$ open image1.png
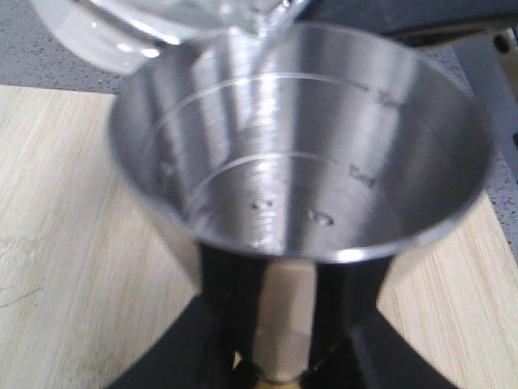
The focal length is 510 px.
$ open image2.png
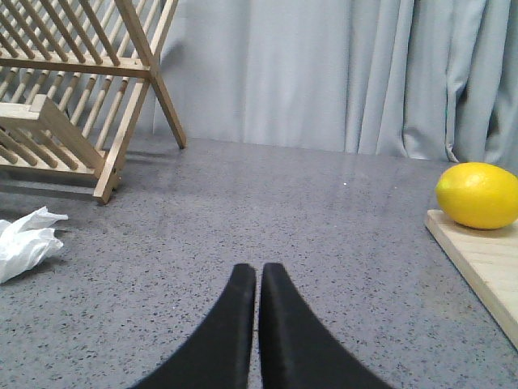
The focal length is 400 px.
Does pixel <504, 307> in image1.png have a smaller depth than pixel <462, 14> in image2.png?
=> yes
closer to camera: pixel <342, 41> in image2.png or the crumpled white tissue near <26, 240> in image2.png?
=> crumpled white tissue near <26, 240> in image2.png
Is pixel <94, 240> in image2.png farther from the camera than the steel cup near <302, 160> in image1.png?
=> yes
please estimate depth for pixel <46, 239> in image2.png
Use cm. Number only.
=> 29.8
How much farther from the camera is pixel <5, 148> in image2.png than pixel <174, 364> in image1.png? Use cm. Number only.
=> 33.6
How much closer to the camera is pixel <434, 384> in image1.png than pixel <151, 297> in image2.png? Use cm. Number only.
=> 20.5
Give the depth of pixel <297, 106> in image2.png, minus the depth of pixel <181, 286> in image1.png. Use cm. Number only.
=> 53.4
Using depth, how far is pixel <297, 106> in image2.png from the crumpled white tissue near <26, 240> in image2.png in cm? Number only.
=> 54.1
